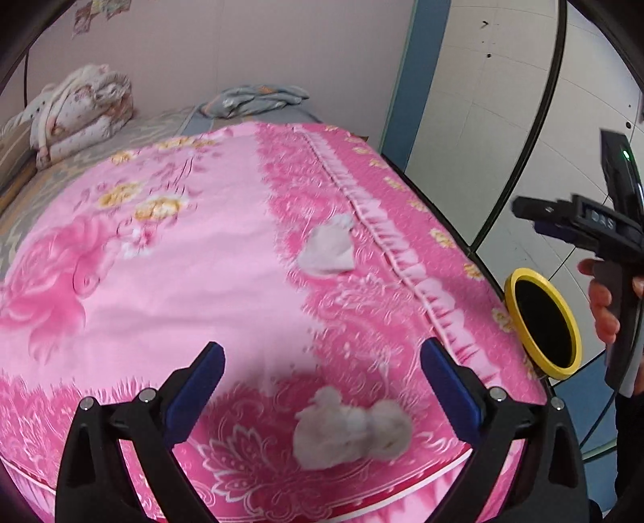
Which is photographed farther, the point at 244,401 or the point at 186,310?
the point at 186,310

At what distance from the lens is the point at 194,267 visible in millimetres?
260

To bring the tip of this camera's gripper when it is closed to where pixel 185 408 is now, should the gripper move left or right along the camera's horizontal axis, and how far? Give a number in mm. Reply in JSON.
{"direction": "left", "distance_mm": 47}

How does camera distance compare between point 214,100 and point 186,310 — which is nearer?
point 186,310

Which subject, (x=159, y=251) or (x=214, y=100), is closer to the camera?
(x=159, y=251)

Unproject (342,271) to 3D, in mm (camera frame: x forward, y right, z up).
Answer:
(284, 24, 3)

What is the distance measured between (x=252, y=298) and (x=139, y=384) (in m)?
0.142

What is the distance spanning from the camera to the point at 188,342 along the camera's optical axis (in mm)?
193

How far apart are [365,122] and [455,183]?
86.7cm

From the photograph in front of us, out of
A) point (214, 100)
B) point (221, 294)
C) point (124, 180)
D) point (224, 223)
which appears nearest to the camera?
point (221, 294)

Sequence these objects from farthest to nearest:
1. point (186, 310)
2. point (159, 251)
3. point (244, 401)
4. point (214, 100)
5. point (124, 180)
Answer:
point (214, 100) > point (124, 180) > point (159, 251) > point (186, 310) > point (244, 401)

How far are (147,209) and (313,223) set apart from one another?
0.272 meters

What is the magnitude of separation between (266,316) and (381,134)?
72.98 inches

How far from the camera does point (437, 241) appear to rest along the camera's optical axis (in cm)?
36.1

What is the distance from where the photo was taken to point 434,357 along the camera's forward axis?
94 millimetres

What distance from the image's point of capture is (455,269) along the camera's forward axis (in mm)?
321

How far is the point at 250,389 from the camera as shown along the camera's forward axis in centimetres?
17.3

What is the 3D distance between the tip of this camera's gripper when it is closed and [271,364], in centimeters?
8.5

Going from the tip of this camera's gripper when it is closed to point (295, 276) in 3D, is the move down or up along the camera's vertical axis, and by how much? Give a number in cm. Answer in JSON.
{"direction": "up", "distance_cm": 3.1}

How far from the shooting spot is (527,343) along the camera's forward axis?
0.300 metres

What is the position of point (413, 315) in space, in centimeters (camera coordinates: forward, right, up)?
(24.2, 9.5, -4.4)

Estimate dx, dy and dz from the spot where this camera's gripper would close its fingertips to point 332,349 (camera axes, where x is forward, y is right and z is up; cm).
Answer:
(7.7, 0.9, -3.1)

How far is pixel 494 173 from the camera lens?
823 millimetres

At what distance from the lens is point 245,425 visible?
0.150 meters

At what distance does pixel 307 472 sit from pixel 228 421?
0.068 metres

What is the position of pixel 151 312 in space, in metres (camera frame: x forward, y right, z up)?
(0.213, -0.180, -0.041)

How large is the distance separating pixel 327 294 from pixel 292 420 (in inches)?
5.26
